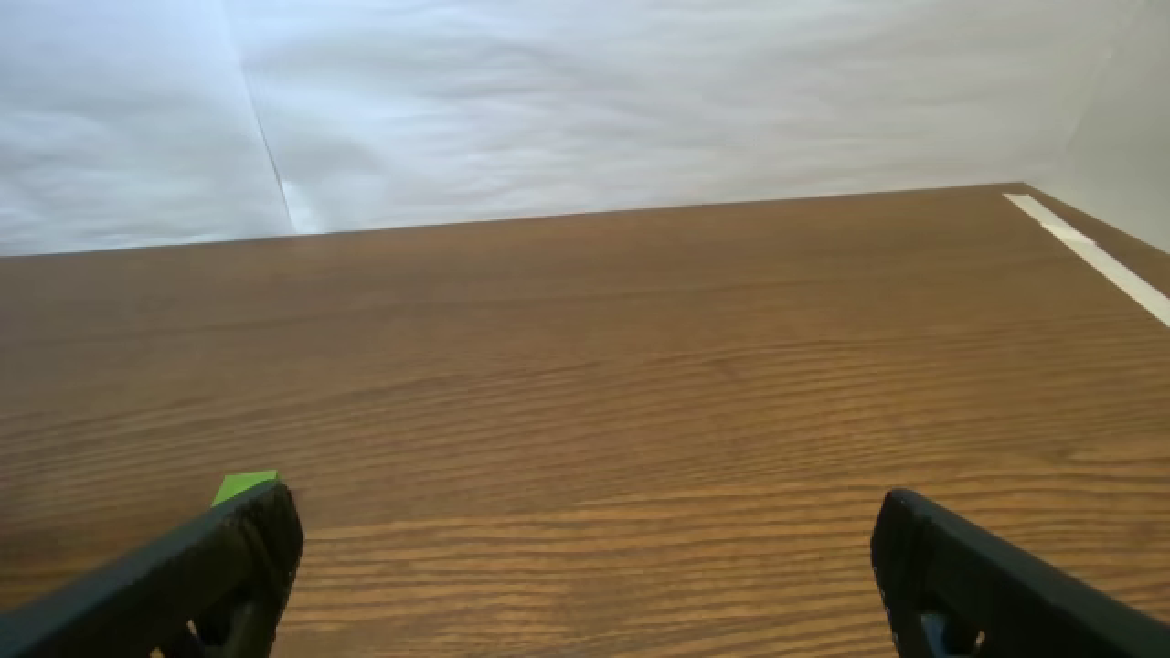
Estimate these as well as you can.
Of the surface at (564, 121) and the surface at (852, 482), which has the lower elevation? the surface at (852, 482)
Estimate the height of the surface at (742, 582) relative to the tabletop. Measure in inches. approx. 0.0 inches
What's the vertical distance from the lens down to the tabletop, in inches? approx. 10.1 inches
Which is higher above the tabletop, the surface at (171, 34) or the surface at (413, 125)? the surface at (171, 34)
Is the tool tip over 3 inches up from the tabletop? yes
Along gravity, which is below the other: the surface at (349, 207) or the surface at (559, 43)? the surface at (349, 207)
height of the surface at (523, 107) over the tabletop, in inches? approx. 4.3 inches
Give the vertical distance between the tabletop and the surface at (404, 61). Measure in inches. approx. 6.1 inches
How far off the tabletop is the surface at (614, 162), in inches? approx. 2.0 inches
